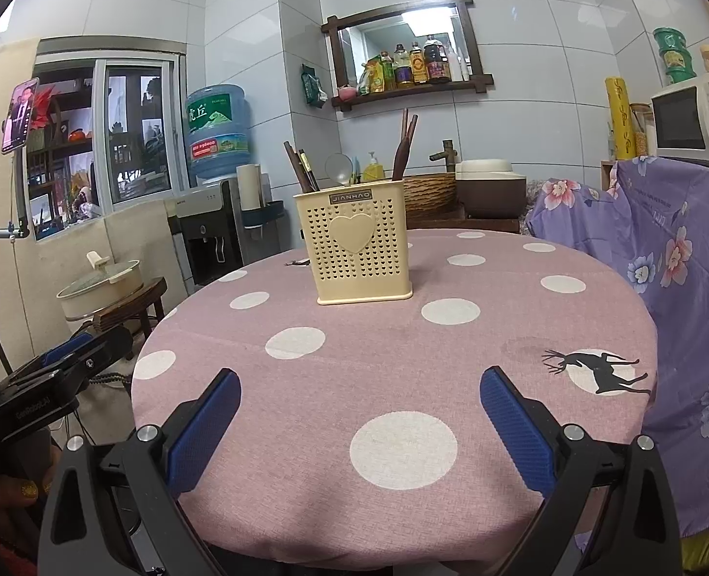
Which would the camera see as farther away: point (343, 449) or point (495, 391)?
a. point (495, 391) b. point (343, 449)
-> b.
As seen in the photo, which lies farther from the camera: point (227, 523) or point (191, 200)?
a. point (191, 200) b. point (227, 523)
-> a.
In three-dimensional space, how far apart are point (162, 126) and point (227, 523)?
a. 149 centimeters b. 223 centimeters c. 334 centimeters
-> a.
